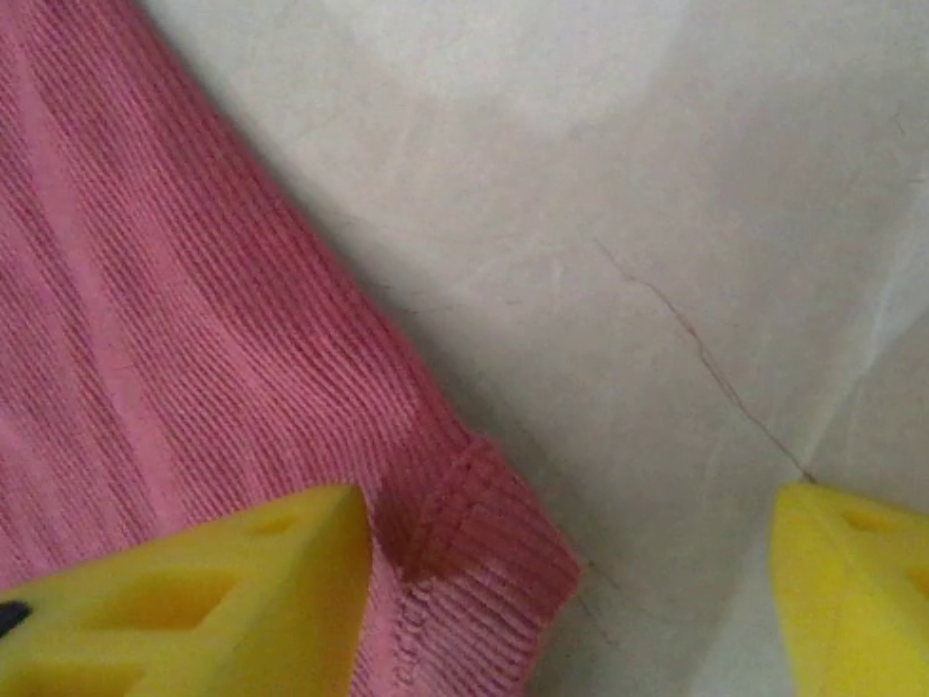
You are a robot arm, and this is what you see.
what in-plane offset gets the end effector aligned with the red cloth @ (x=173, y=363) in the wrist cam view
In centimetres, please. Left 6.2 centimeters and up 0.4 centimeters
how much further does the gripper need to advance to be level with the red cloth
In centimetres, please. ~2.9 centimeters
